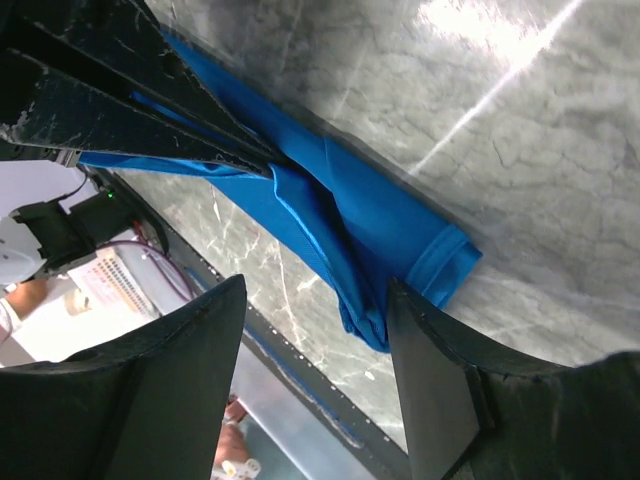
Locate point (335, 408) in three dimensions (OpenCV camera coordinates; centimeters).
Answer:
(0.8, 16.6, 38.0)

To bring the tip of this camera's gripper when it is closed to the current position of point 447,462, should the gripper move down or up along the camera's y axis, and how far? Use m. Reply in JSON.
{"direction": "down", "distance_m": 0.025}

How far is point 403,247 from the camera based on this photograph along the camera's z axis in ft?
0.485

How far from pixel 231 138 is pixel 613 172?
13.5cm

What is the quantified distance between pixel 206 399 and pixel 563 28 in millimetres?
129

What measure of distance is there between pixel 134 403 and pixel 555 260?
5.01 inches

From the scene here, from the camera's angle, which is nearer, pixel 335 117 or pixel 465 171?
pixel 465 171

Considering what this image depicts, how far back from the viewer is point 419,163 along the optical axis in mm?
148

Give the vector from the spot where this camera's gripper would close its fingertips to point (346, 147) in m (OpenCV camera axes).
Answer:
(0.014, -0.058, 0.023)

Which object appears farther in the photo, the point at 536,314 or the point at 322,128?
the point at 322,128

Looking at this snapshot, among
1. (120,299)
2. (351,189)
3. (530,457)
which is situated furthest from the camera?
(120,299)

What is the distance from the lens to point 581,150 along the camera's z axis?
10.6 cm

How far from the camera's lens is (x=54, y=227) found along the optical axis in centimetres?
46.7

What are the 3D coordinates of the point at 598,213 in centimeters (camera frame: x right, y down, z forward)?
(7.8, -0.7, 11.1)

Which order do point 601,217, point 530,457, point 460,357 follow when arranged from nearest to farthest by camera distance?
point 530,457
point 460,357
point 601,217

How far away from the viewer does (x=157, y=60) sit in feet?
0.418

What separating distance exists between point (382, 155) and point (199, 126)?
74 mm

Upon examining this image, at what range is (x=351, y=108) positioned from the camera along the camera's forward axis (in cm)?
15.7

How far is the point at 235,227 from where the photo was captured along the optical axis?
31.8 cm

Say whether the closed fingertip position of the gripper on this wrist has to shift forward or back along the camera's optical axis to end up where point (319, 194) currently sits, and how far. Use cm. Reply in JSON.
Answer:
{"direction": "forward", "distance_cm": 3.5}

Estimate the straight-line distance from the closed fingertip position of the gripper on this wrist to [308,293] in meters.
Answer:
0.138

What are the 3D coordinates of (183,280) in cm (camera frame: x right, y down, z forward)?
(-20.0, 5.9, 54.5)

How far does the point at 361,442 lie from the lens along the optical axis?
377 mm

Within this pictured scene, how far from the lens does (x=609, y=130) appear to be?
0.099 metres

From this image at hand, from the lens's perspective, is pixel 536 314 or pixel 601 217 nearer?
pixel 601 217

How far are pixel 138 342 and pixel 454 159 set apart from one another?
0.364 feet

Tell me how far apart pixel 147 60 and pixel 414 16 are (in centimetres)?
8.5
